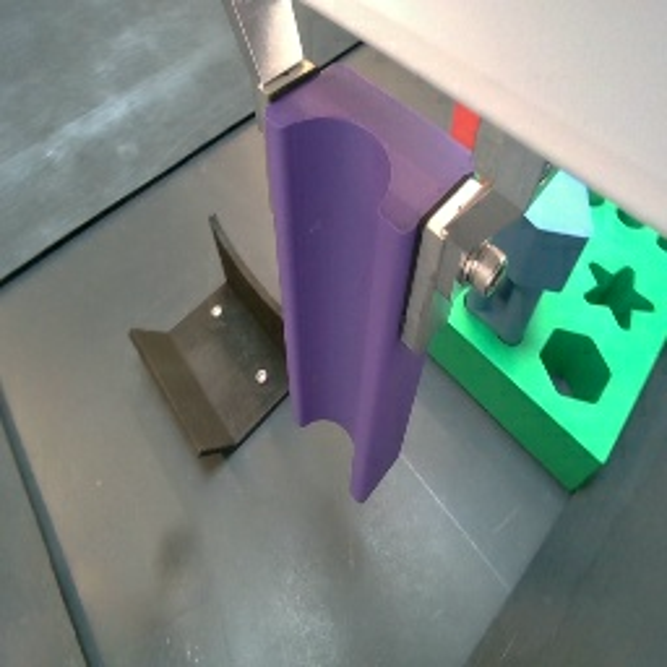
Query: Depth check: is the spot at pixel <298, 358> in front of the spot at pixel <141, 246> from the camera's point of view? Write 1 for yes and 0 for no.
Result: 1
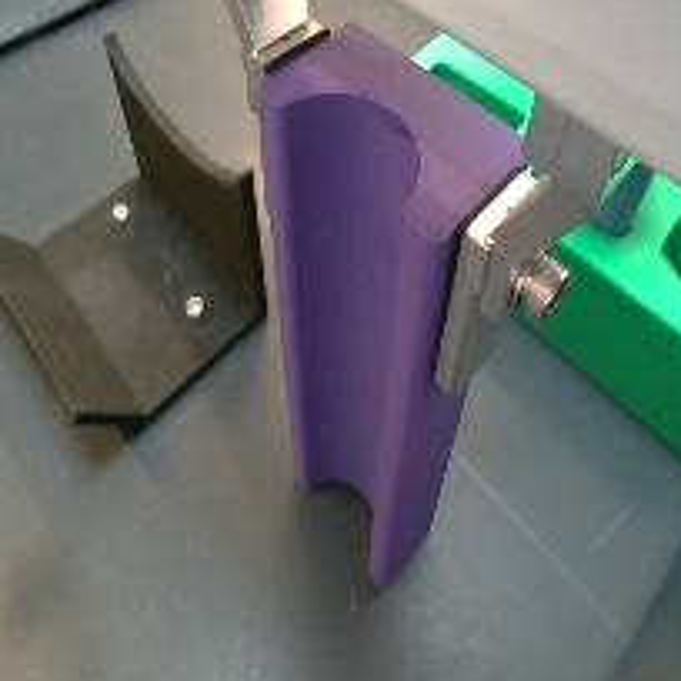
Query: Depth check: is the spot at pixel <258, 489> in front of the spot at pixel <268, 55> from the camera's point of view? Write 1 for yes and 0 for no.
Result: 0
